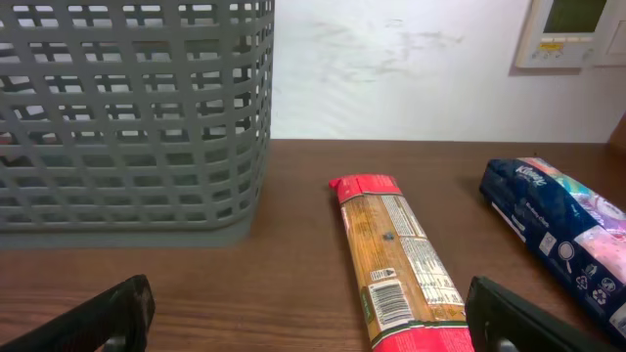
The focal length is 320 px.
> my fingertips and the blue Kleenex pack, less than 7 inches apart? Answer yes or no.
no
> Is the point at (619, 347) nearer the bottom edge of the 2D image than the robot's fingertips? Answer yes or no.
Yes.
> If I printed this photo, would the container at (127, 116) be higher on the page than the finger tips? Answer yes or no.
Yes.
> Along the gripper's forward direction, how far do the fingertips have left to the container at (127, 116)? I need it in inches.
Close to 7.2 inches.
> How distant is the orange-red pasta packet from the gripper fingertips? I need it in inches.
approx 8.8 inches
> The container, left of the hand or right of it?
For the container, it's left.
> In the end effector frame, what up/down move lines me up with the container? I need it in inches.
Looks like 0.3 inches up.
